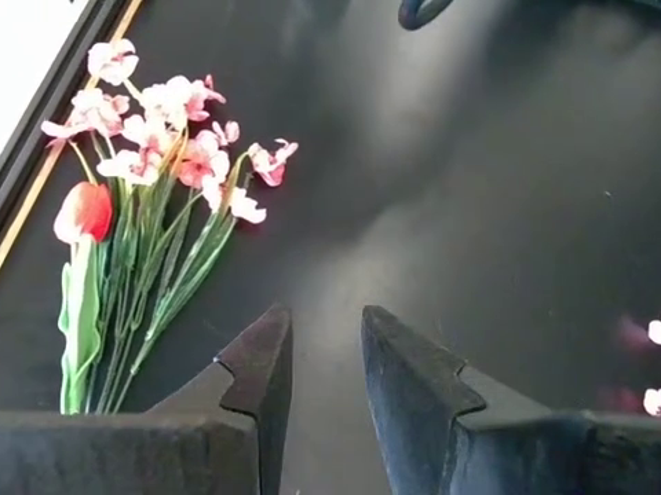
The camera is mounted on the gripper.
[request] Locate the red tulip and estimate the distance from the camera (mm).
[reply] (84,213), 272 millimeters
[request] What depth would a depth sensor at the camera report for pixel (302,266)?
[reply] Around 316 millimeters.
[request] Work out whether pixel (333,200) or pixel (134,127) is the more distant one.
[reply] Pixel (333,200).
